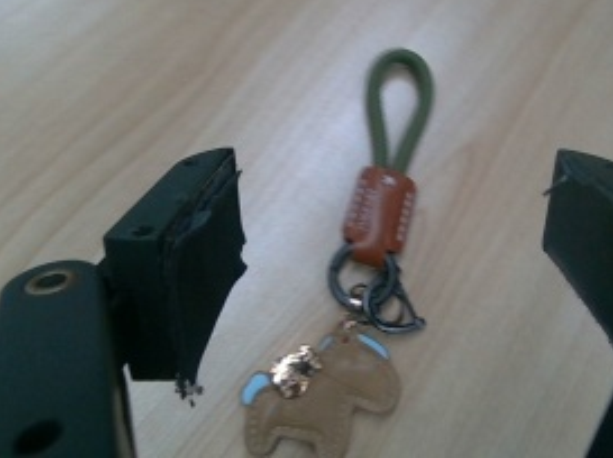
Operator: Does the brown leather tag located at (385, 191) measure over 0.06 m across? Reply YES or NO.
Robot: NO
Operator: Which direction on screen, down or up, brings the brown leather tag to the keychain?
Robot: down
